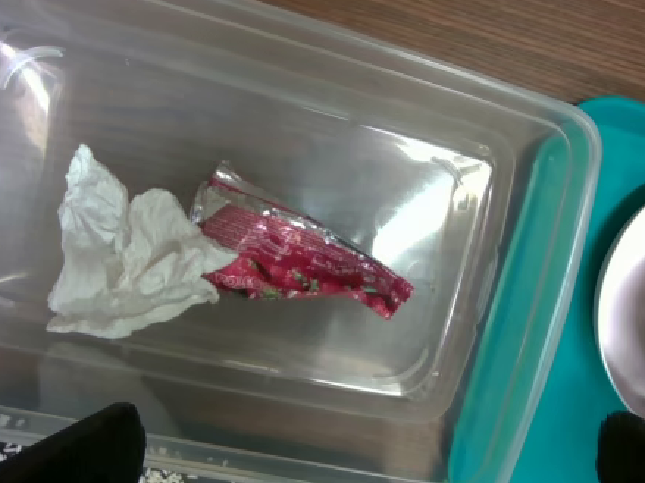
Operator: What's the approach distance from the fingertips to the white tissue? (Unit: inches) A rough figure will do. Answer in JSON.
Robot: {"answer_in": 6}
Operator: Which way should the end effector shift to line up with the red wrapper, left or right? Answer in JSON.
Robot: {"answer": "left"}
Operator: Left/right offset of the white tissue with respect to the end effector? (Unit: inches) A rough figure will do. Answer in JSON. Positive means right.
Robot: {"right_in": -5}
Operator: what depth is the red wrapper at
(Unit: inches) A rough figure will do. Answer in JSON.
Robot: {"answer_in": 10}
